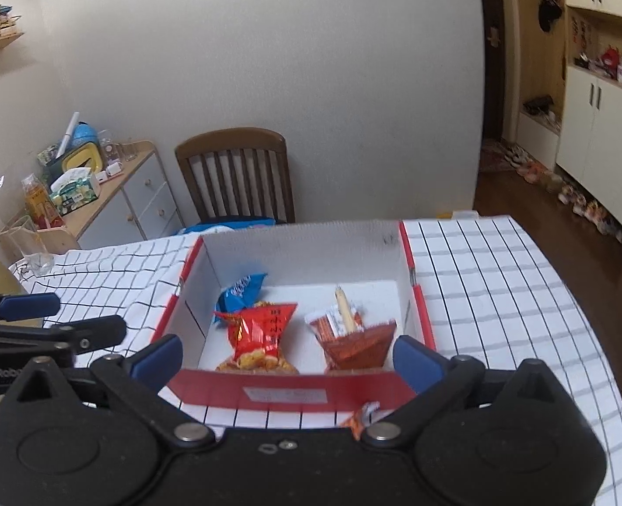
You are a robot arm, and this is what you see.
Measured from the camera, the farther of the spot at pixel column 73, row 224 and the spot at pixel column 458, row 161 is the spot at pixel column 458, row 161.
Measured from the camera, the farther of the spot at pixel column 259, row 337 and the spot at pixel column 241, row 287 is the spot at pixel column 241, row 287.
Measured from the camera, the farther of the spot at pixel column 343, row 296 and the spot at pixel column 119, row 101 is the spot at pixel column 119, row 101.
Measured from the camera, the spot at pixel column 370, row 65 is 37.8 inches away.
